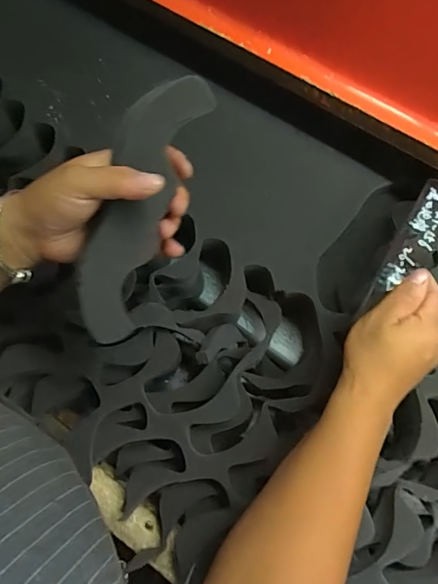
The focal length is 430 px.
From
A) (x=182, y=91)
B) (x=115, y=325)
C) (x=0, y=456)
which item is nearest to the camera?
(x=0, y=456)

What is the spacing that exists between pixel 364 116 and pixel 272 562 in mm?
425

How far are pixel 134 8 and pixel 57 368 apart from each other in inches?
17.64

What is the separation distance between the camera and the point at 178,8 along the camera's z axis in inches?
19.37

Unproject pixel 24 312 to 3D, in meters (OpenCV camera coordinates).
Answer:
(-0.197, 0.020, 0.441)

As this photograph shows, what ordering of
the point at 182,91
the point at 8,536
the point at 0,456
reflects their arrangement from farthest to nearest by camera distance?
the point at 182,91 > the point at 0,456 > the point at 8,536

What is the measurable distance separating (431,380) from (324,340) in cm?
10.8

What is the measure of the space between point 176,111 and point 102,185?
0.08 metres

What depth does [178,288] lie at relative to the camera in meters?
0.48

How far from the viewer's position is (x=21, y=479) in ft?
0.88

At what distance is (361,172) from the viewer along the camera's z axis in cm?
53.5

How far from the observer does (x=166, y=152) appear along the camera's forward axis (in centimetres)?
32.8

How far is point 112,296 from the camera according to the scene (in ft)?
1.08

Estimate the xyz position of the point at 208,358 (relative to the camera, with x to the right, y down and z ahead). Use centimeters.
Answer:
(-1.0, 6.6, 44.8)

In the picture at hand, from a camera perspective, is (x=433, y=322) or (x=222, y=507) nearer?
(x=433, y=322)

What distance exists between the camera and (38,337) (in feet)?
1.40

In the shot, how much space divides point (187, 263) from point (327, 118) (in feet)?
0.77

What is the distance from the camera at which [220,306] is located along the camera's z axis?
450mm

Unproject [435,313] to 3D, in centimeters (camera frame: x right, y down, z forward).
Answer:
(18.0, 1.7, 36.5)

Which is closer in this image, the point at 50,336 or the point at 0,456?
the point at 0,456

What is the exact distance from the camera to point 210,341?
0.46 metres

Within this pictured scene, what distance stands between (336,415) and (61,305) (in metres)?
0.28

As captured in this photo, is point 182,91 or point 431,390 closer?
point 182,91
